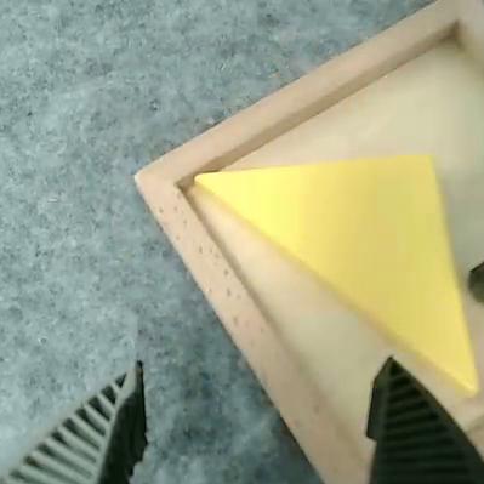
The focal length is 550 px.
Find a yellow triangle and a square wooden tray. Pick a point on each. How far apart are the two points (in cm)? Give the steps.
Yellow triangle: at (360, 221), depth ≈ 15.4 cm
Square wooden tray: at (447, 85), depth ≈ 16.9 cm
Gap in the image plane ≈ 5.4 cm
Depth gap = 16.9 − 15.4 = 1.5 cm
Straight-line distance = √(gap in the image plane² + depth gap²) = √(5.4² + 1.5²) = 5.6 cm
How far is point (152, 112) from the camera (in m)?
0.181
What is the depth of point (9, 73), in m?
0.192
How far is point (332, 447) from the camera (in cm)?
14.1
